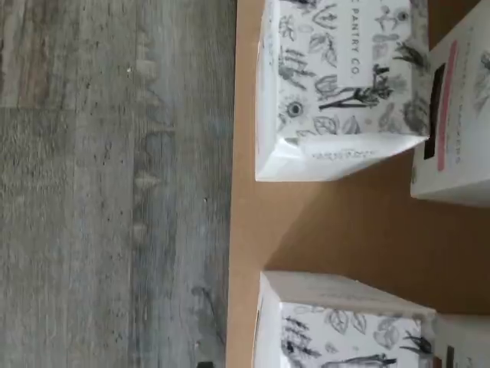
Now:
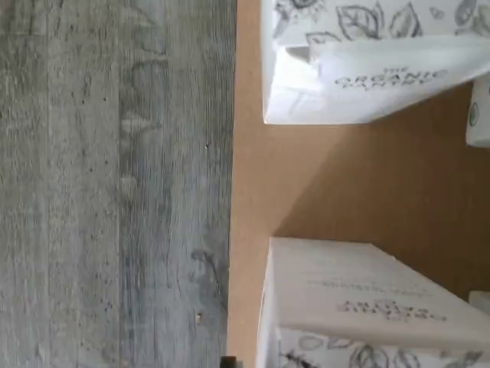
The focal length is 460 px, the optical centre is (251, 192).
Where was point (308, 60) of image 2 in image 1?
[297, 144]
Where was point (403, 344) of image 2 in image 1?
[356, 310]
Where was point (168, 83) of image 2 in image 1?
[174, 149]
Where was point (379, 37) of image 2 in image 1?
[336, 133]
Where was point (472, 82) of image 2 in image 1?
[411, 150]
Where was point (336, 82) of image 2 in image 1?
[313, 156]
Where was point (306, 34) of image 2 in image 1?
[296, 131]
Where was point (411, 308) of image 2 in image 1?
[363, 297]
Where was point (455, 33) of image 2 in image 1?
[379, 131]
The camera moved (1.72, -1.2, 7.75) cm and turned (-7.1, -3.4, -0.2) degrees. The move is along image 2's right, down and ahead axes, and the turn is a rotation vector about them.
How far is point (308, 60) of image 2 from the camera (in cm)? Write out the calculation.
Match in image 1: (297, 144)
Lens distortion: small
Corrected for the turn = (297, 144) rotated by (7.1, 3.4, 0.2) degrees = (326, 85)
Shift in y = 85 − 60 = 25 px
Pixels from centre = 85 − 192 = -107 px
Depth = (focal length × move down − pixels from centre × move ahead) ÷ shift = (460 × (-1.2) − (-107) × 7.75) ÷ 25 = (-552 − (-829.25)) ÷ 25 = 277.25 ÷ 25 = 11.1 cm
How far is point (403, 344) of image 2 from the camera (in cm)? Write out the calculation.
Match in image 1: (356, 310)
Lens distortion: small
Corrected for the turn = (356, 310) rotated by (7.1, 3.4, 0.2) degrees = (382, 253)
Shift in y = 253 − 344 = -91 px
Pixels from centre = 253 − 192 = 61 px
Depth = (focal length × move down − pixels from centre × move ahead) ÷ shift = (460 × (-1.2) − 61 × 7.75) ÷ (-91) = (-552 − 472.75) ÷ (-91) = -1024.75 ÷ (-91) = 11.3 cm
